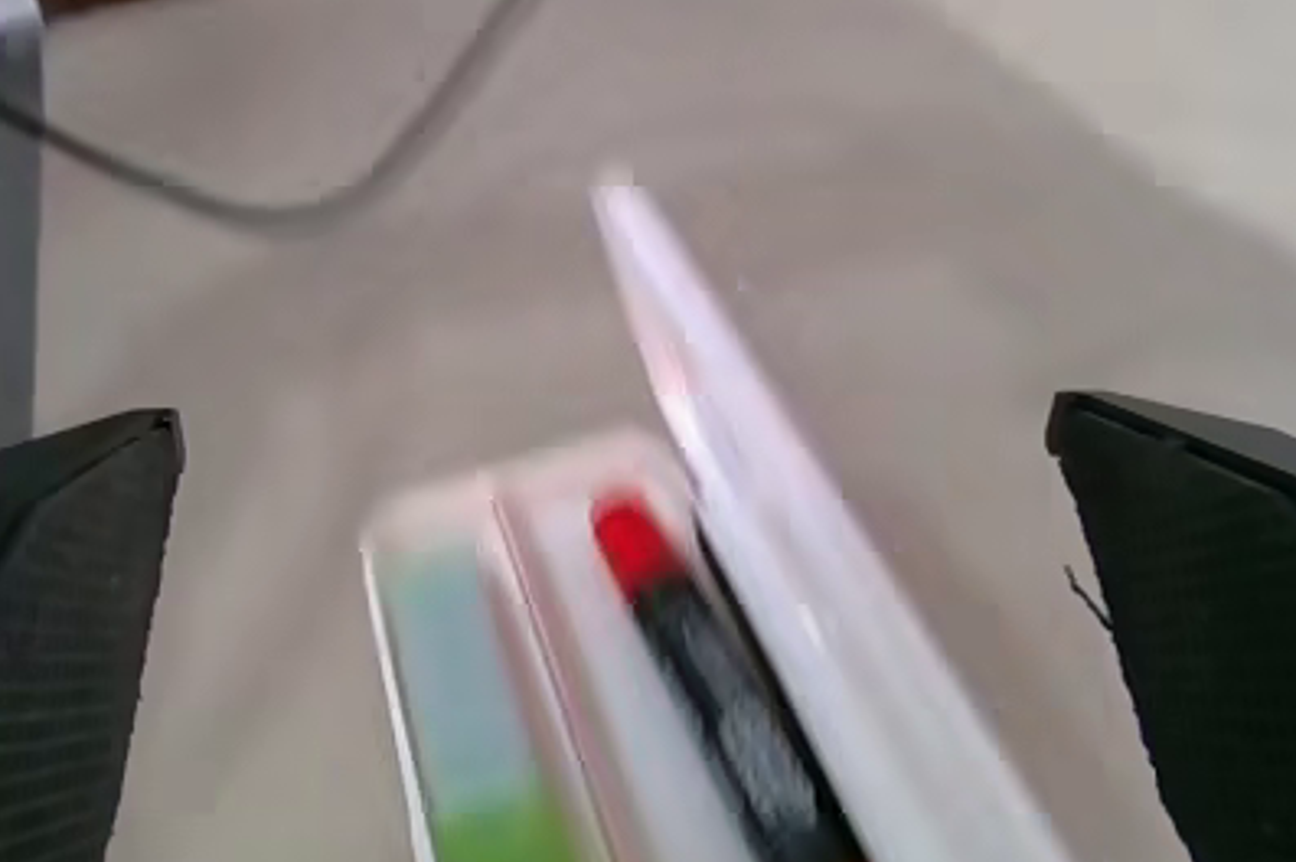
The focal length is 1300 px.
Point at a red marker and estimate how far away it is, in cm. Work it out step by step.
Pixel: (794, 824)
Edge pixels: (702, 748), (783, 705)
Size in pixels = sqrt((783 - 702)^2 + (748 - 705)^2) = 92 px
Physical size ≈ 2.0 cm
Depth = focal length * physical size / size in pixels = 1300 * 2.0 / 92 = 28.3 cm
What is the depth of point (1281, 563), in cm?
7.4
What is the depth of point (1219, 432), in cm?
8.5
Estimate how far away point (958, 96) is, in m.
0.475
